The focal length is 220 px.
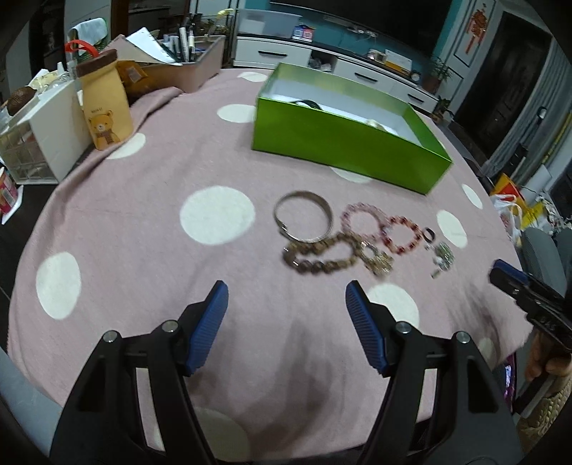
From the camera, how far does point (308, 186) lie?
24.6cm

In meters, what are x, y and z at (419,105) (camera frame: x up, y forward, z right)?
(1.254, 1.707, 1.380)

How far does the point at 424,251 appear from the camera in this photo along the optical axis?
0.23 meters

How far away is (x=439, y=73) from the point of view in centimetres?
148.7

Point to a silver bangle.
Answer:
(303, 215)

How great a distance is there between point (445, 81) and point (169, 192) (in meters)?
2.80

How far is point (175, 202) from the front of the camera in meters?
0.20

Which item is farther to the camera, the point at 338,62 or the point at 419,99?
the point at 419,99

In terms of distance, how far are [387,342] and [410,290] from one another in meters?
0.16

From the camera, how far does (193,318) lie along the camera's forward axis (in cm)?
8.0

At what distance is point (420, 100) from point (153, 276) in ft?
8.18

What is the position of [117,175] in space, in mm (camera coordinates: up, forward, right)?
(61, 201, -201)

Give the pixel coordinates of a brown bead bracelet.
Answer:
[318,256]

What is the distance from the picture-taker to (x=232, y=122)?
0.975ft

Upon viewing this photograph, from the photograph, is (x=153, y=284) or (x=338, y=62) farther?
(x=338, y=62)

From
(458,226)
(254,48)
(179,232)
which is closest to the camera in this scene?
(179,232)

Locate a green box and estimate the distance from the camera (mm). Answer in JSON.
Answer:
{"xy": [349, 138], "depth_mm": 235}

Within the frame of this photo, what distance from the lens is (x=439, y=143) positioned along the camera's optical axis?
264 mm

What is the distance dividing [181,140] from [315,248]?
221 mm

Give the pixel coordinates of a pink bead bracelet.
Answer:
(365,222)

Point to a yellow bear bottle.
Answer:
[105,104]

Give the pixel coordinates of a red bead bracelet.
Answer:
(402, 234)

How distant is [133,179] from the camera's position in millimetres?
203
